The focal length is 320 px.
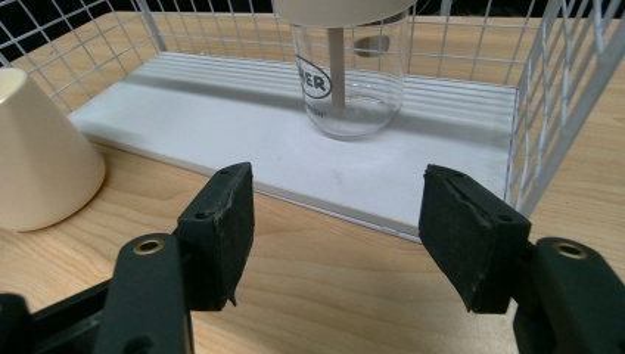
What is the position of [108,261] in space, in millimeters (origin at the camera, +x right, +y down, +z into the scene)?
(-134, 56, 210)

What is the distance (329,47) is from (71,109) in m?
0.338

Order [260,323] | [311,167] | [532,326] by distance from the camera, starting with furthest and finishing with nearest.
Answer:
[311,167] → [260,323] → [532,326]

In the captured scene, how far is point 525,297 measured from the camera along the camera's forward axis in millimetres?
69

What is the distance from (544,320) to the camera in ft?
0.212

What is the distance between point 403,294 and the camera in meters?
0.167

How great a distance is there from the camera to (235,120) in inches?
10.68

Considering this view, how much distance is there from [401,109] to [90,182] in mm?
248

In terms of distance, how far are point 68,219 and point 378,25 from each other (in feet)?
0.847

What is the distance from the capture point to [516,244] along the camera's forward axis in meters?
0.071

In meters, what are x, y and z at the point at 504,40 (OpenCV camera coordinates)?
(0.198, -0.140, 0.326)

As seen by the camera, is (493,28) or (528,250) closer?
(528,250)

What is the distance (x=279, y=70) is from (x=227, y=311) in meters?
0.233

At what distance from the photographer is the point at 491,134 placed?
21.6cm

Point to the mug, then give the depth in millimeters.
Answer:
(37, 158), 214 millimeters

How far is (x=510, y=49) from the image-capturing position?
31.3cm

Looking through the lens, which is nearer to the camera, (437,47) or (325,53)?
(325,53)

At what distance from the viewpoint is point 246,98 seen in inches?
11.53
